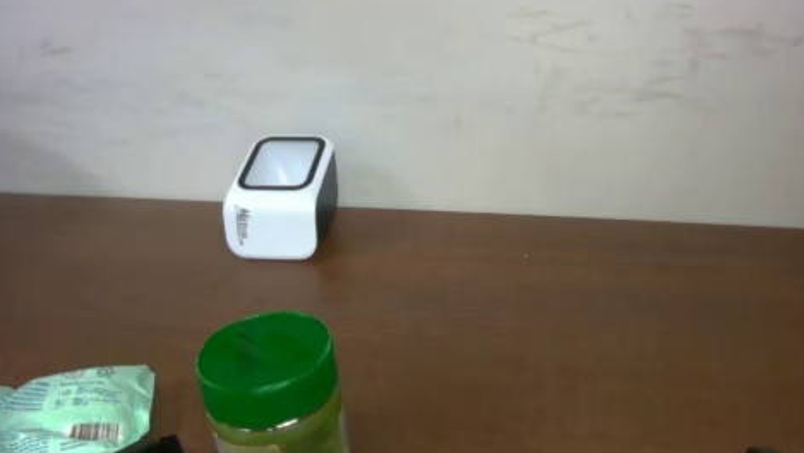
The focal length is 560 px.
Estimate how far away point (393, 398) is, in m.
0.37
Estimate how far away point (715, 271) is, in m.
0.51
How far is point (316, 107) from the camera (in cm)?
61.1
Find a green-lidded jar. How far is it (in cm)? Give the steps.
Pixel: (266, 366)
Opposite edges: (211, 421), (340, 400)
Size in pixels = sqrt((340 - 211)^2 + (421 - 400)^2) = 131 px
Physical size ≈ 6.0 cm
Depth = focal length * physical size / size in pixels = 560 * 6.0 / 131 = 25.6 cm
